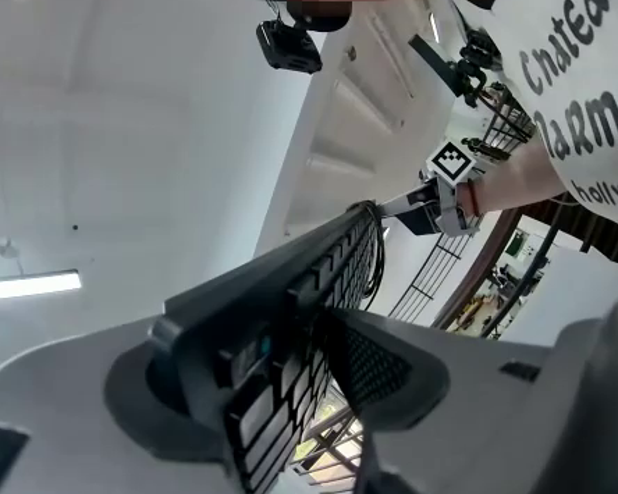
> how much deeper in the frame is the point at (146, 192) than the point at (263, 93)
0.68 m
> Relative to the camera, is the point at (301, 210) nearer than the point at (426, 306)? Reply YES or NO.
YES
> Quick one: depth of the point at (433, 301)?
6.01 m
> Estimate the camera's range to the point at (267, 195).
1.38 m
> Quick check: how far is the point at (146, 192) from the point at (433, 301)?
7.24 m
